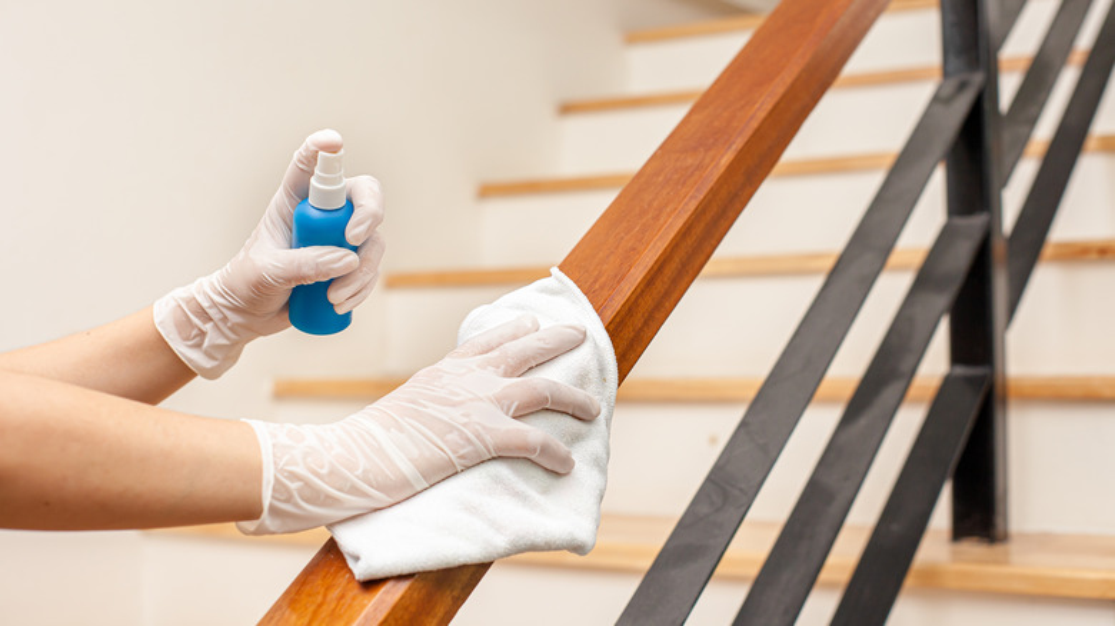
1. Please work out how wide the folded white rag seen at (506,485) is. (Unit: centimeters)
14.1 centimeters
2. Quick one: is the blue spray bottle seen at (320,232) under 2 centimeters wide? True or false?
false
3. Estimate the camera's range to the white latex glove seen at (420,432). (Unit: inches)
37.9 inches
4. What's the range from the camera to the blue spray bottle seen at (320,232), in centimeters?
111.7 centimeters
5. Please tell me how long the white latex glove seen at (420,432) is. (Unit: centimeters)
22.8 centimeters
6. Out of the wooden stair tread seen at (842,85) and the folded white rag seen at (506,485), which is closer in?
the folded white rag
